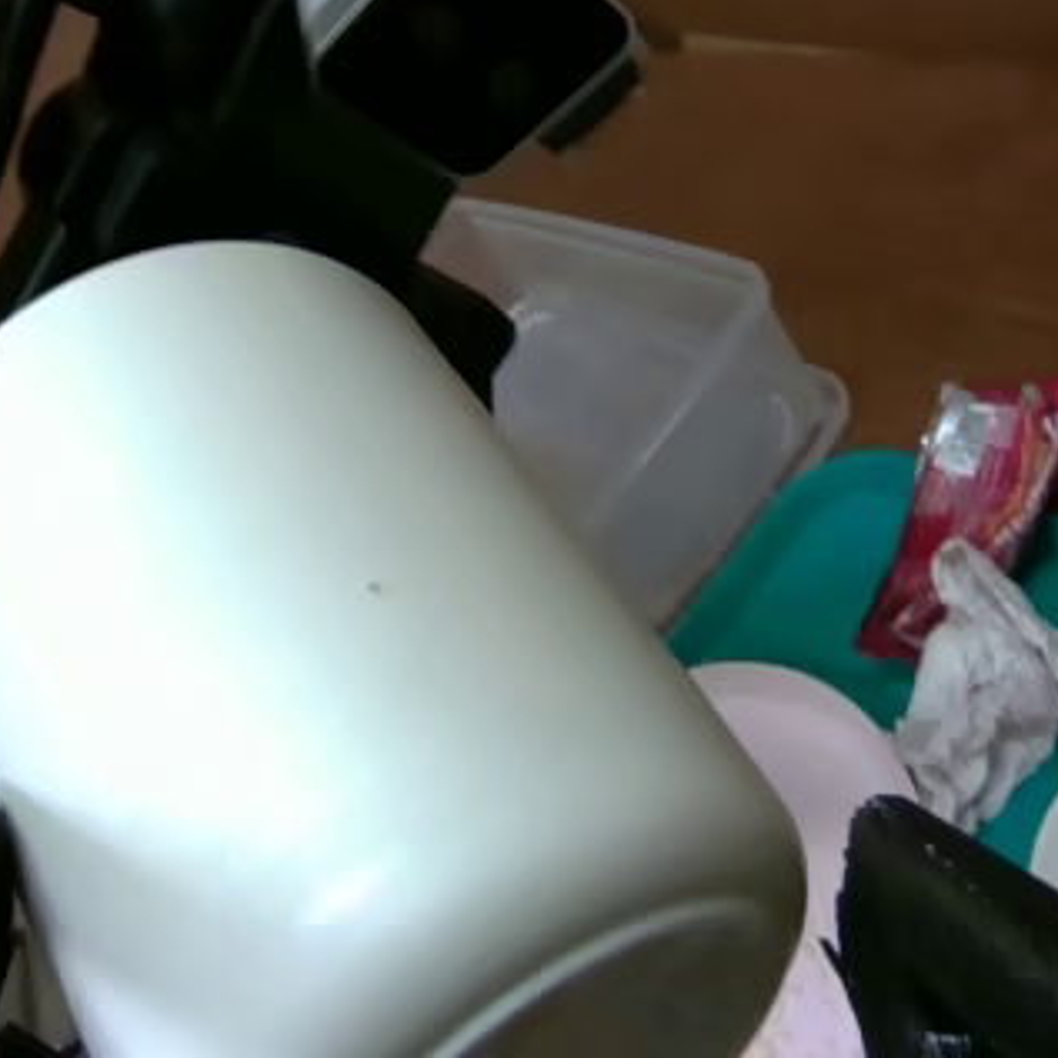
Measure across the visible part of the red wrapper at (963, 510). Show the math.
Physical size ≈ 5.3 cm
Opposite edges: (914, 492), (1030, 536)
Size in pixels = √((1030 − 914)² + (536 − 492)²) = 124 px
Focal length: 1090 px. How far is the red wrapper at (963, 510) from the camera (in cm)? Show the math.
Distance from the camera = focal length × physical size ÷ size in pixels = 1090 × 5.3 ÷ 124 = 46.6 cm
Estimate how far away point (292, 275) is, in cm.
11.4
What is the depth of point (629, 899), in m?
0.074
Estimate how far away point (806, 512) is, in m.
0.532
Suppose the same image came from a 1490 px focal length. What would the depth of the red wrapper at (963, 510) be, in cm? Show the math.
Distance from the camera = focal length × physical size ÷ size in pixels = 1490 × 5.3 ÷ 124 = 63.7 cm
